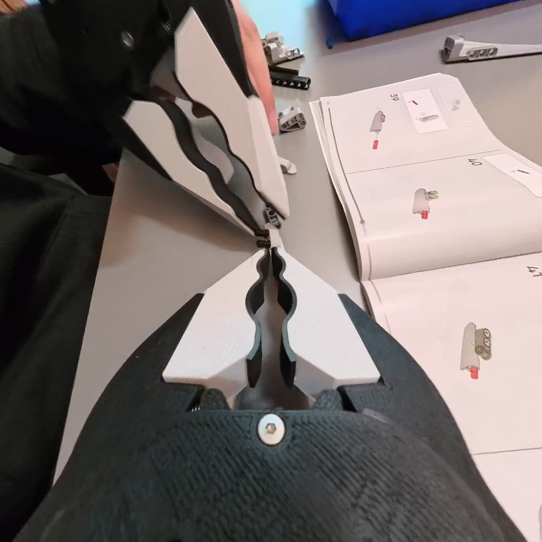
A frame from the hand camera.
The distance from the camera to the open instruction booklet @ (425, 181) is 16cm.
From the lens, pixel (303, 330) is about 8cm away.
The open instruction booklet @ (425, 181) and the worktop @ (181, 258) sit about 19cm from each other.
